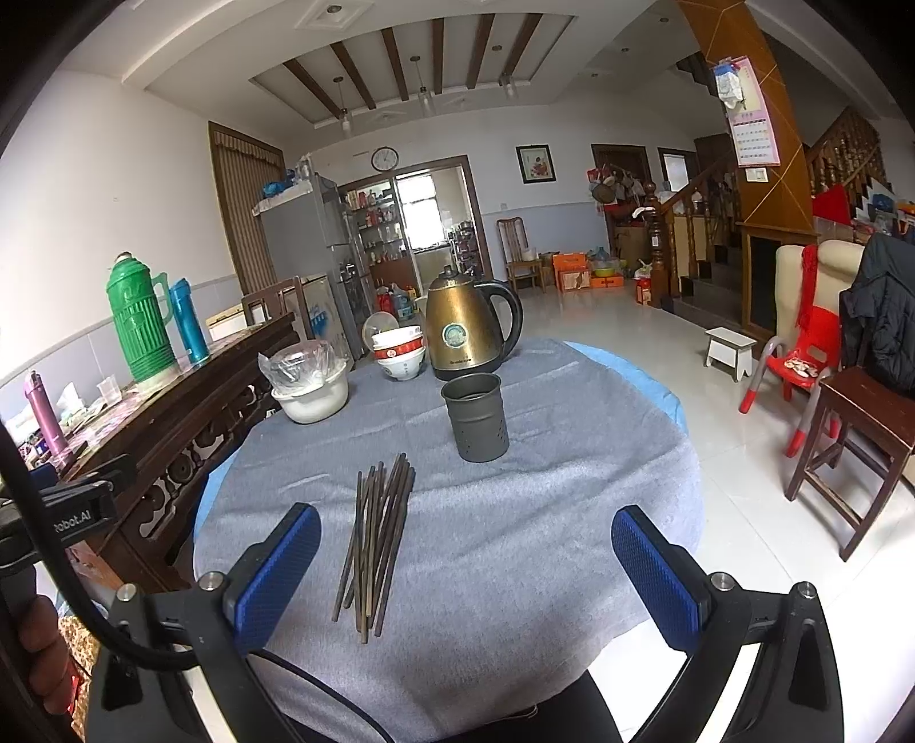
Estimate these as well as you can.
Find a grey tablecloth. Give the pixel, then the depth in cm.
(514, 514), 37.5 centimetres

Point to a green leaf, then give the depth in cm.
Green leaf not found.

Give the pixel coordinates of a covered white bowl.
(311, 386)

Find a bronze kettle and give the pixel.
(466, 334)

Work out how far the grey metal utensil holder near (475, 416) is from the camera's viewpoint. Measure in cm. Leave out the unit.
44.1

